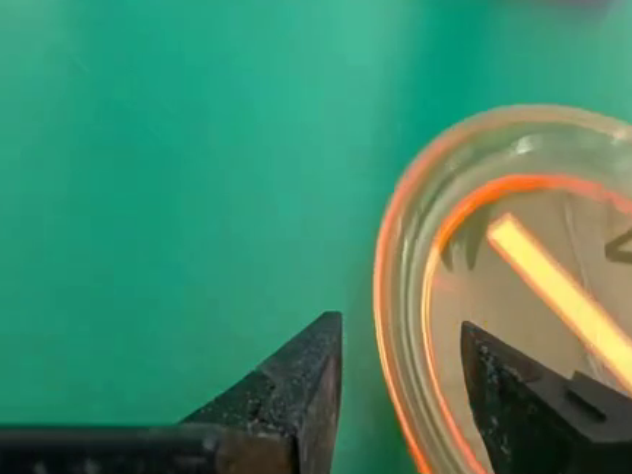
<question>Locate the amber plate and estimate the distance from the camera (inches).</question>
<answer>column 581, row 298, 6 in</answer>
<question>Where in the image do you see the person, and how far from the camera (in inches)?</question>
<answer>I'd need a view that shows the person, and this one doesn't.</answer>
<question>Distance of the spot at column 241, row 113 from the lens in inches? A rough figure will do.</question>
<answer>6 in</answer>
